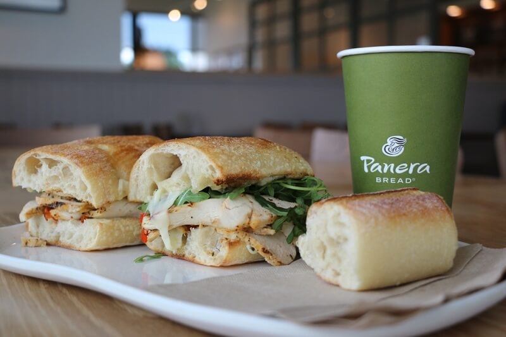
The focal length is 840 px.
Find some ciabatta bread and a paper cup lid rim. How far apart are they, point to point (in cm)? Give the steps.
Ciabatta bread: pixel (212, 164), depth ≈ 51.9 cm
Paper cup lid rim: pixel (405, 49), depth ≈ 53.4 cm
Offset across the image ≈ 14.2 cm
Depth offset = 53.4 - 51.9 = 1.5 cm
Straight-line distance = √(offset across the image² + depth offset²) = √(14.2² + 1.5²) = 14.3 cm
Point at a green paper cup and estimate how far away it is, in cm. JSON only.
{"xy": [405, 115], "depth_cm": 54.2}
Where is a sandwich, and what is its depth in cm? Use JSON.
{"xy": [224, 199], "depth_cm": 54.0}
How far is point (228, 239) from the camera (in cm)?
53.1
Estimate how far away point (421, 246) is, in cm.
45.8
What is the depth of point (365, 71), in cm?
55.5
